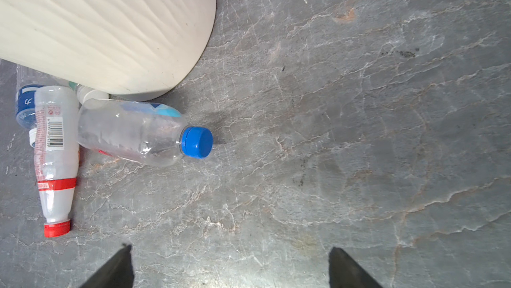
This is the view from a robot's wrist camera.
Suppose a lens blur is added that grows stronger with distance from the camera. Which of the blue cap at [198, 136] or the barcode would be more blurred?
The barcode.
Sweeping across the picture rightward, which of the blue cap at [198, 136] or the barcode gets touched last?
The blue cap.
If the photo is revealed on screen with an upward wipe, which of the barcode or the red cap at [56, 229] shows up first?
The red cap.
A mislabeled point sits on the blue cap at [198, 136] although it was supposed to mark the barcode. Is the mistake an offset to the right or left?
Right.
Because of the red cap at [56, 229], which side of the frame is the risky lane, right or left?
Left.
